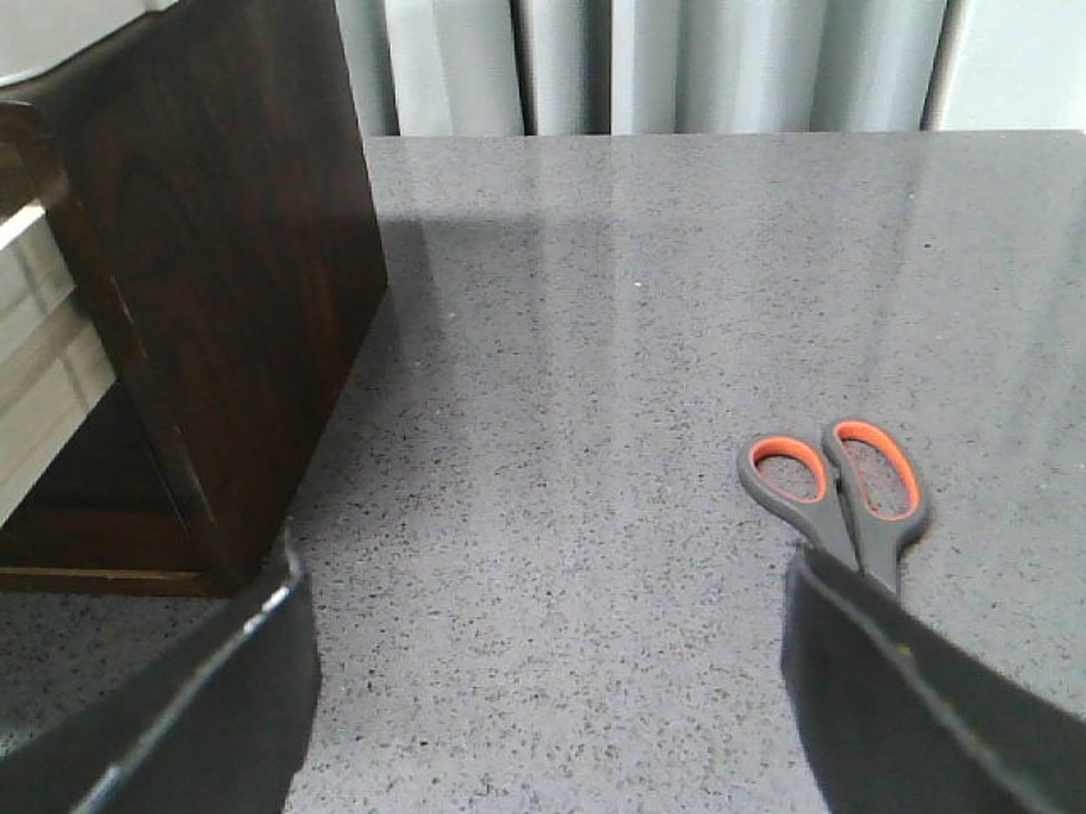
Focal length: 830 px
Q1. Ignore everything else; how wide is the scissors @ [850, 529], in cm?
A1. approximately 8 centimeters

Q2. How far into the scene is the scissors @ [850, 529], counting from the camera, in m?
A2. approximately 0.35 meters

